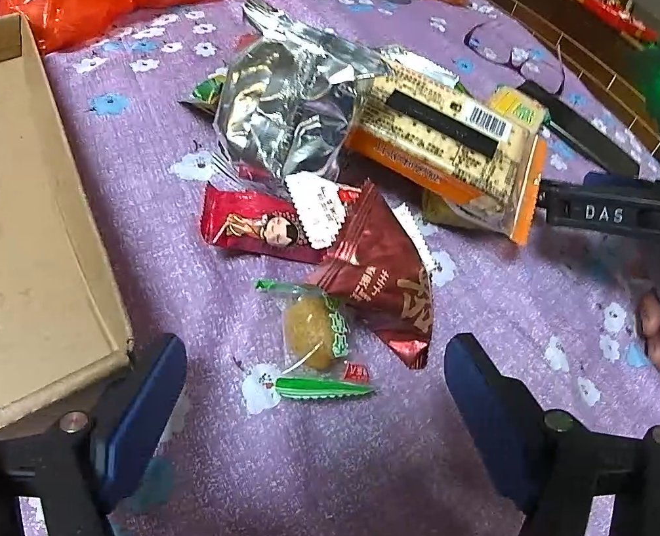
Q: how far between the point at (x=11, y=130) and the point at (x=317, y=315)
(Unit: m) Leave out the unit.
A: 0.212
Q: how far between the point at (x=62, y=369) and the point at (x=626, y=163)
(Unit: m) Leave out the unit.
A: 0.490
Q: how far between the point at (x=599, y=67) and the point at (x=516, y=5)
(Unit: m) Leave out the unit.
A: 0.374
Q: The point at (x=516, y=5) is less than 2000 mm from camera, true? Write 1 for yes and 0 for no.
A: 1
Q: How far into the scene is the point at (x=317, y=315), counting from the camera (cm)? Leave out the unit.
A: 15.1
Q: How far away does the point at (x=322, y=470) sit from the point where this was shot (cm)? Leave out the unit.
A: 12.9
